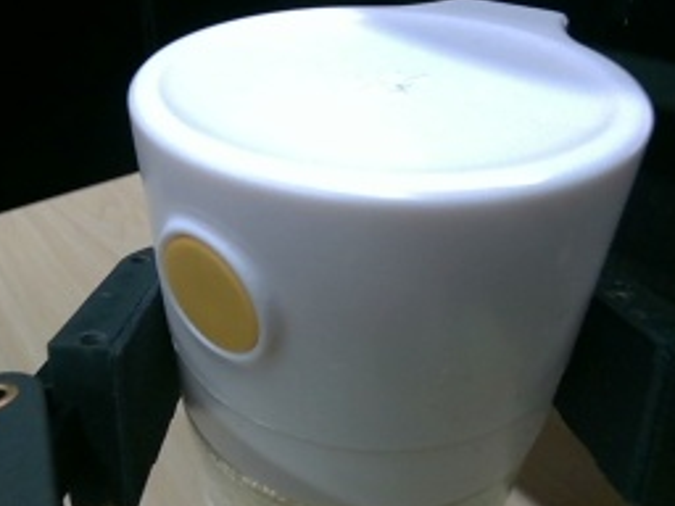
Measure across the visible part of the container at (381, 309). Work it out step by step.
True size ≈ 5.2 cm
Edge pixels: (164, 296), (596, 271)
Apparent size = √((596 − 164)² + (296 − 271)²) = 433 px
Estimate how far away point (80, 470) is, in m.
0.07
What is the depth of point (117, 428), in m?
0.07
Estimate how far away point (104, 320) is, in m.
0.07
